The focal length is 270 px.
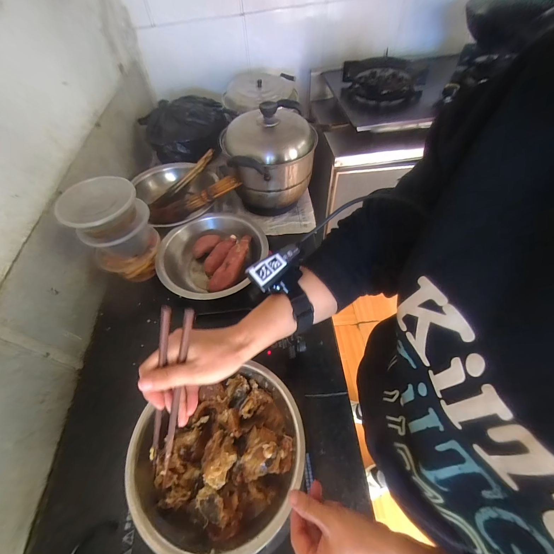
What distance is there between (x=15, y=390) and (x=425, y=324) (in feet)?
1.88

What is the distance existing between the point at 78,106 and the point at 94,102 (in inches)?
2.95

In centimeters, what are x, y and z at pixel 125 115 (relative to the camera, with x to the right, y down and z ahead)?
(-46.6, -49.4, 81.9)

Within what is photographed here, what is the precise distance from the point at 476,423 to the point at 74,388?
639 millimetres

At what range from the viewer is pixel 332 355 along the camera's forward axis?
0.56 metres

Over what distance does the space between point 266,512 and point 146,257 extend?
0.53 m

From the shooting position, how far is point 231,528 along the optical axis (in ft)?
1.06

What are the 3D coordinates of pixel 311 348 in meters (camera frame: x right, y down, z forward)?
(0.074, 0.151, 0.564)

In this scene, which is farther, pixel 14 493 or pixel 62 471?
pixel 62 471

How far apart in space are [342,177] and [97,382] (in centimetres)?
92.5

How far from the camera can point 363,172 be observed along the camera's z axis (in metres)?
0.96

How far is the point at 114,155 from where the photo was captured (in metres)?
0.73

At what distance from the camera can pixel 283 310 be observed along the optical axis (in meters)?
0.31

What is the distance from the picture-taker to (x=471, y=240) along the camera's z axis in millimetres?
201

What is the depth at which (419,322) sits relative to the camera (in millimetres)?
231

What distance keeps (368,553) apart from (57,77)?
0.92 metres

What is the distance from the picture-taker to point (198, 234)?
712 mm

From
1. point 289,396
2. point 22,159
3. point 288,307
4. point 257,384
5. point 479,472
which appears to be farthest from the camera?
point 22,159

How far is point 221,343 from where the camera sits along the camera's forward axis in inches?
11.20

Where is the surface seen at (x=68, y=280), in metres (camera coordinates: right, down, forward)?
(-0.419, 0.006, 0.536)

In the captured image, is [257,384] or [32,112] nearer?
[257,384]

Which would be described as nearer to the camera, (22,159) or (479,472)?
(479,472)

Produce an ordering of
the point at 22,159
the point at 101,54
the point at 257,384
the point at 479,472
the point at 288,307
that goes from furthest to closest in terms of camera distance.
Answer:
1. the point at 101,54
2. the point at 22,159
3. the point at 257,384
4. the point at 288,307
5. the point at 479,472
